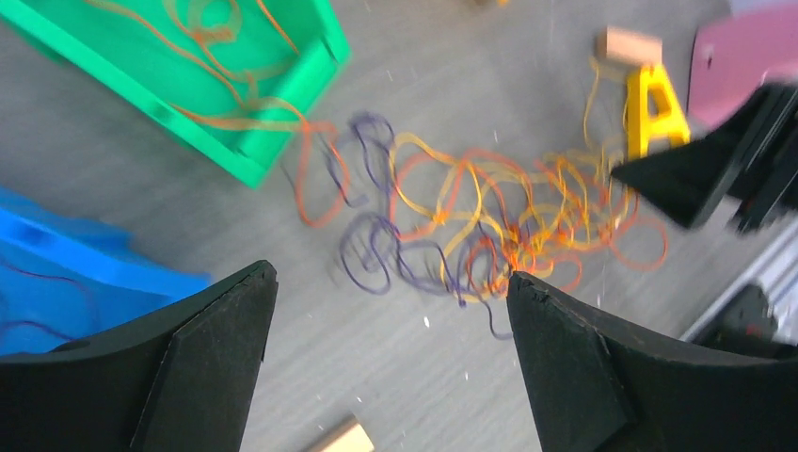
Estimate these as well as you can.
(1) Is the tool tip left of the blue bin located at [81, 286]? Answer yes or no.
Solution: no
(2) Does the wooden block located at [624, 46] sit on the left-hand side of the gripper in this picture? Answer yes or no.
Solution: no
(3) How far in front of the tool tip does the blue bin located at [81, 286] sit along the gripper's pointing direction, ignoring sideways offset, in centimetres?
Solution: 5.3 cm.
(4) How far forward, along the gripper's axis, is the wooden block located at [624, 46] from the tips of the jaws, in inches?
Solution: Something like 12.3 in.
